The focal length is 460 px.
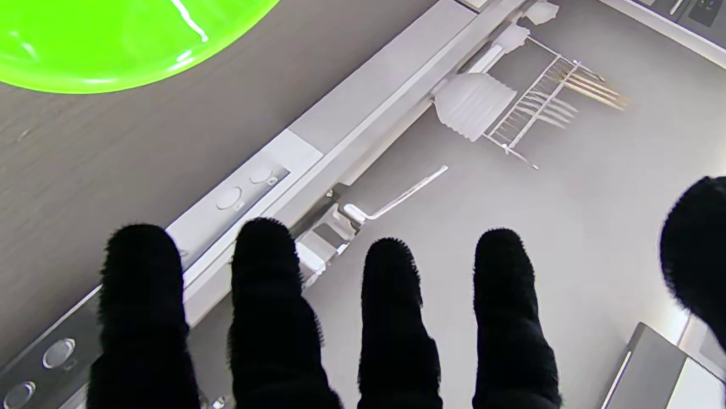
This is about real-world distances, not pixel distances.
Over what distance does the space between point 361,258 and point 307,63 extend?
8.18 inches

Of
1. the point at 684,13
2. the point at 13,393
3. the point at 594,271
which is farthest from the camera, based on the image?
the point at 684,13

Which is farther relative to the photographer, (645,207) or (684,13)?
(684,13)

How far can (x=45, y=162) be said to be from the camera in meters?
0.277

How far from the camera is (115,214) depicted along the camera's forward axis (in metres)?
0.389

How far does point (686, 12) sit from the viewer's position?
2.398 ft

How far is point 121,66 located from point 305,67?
0.300 meters

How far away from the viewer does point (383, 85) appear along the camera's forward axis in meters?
0.586

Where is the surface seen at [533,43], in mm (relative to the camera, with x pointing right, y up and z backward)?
(241, 227, -643)

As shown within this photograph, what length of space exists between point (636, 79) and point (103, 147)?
0.658m

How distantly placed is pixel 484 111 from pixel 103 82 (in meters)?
0.474

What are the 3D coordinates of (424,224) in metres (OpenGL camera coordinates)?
(0.068, -0.022, -0.503)

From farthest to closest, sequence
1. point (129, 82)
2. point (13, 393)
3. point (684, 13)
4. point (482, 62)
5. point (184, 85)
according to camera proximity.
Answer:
point (684, 13)
point (482, 62)
point (13, 393)
point (184, 85)
point (129, 82)

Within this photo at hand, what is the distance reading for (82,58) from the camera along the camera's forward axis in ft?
0.573

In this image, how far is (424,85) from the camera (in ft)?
1.931

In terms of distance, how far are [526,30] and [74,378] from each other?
0.683 m

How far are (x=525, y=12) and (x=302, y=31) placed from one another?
0.416 m

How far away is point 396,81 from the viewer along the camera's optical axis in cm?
58.9

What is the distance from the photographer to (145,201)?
41.4 cm

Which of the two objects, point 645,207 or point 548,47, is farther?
point 548,47

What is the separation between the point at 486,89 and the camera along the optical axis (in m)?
0.590

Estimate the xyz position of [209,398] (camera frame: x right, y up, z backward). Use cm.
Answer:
(-13.2, -16.7, -40.4)

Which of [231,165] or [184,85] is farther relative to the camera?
[231,165]
